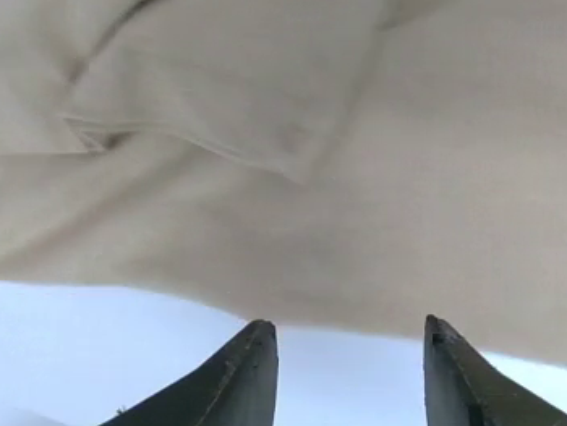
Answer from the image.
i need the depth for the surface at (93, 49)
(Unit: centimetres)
Maybe 22.3 centimetres.
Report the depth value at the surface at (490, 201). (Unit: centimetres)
Estimated at 19.6 centimetres.
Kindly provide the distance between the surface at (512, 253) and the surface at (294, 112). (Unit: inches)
I'd say 3.3 inches.
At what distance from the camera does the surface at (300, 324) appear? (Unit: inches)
9.4 inches from the camera.
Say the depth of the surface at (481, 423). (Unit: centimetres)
About 8.2 centimetres from the camera.
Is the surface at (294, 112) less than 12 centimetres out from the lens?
No
